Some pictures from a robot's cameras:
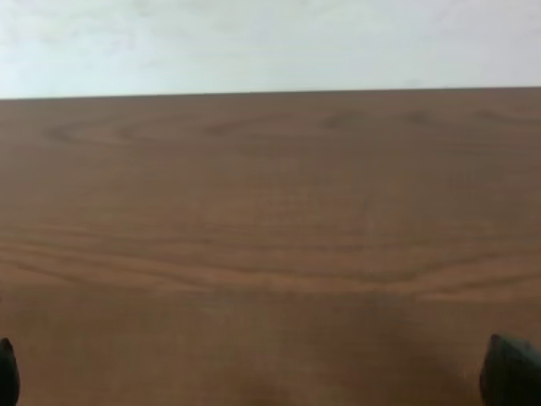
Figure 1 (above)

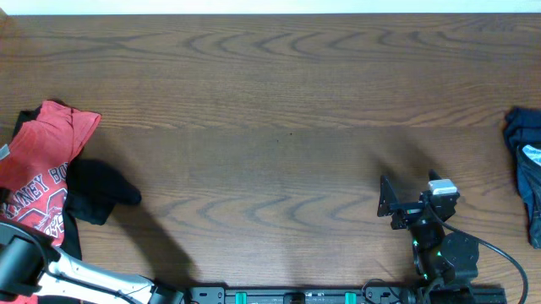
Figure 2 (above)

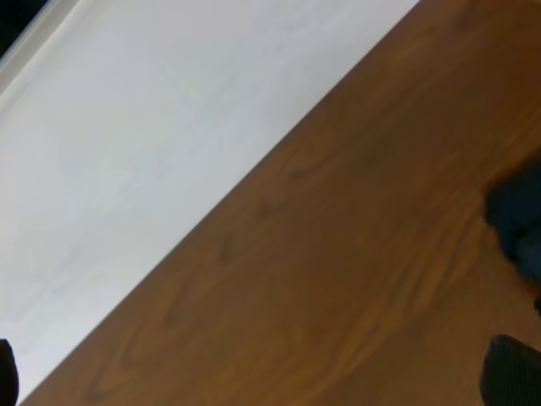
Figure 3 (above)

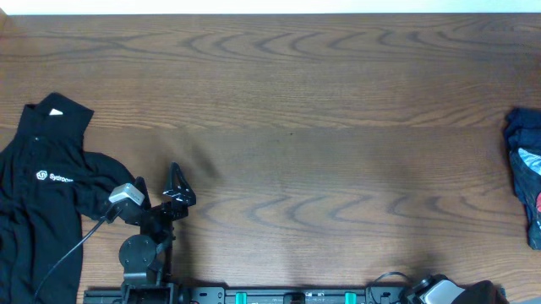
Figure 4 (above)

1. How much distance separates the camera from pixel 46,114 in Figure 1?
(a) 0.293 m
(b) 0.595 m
b
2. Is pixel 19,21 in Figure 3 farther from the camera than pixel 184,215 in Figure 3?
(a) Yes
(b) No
a
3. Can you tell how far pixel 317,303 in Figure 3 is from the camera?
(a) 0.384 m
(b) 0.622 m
b
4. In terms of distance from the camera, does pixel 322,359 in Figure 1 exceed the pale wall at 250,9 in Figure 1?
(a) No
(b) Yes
a
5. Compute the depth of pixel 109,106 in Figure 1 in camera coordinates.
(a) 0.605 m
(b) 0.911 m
a
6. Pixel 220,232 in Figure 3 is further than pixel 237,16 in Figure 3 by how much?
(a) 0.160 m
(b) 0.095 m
a
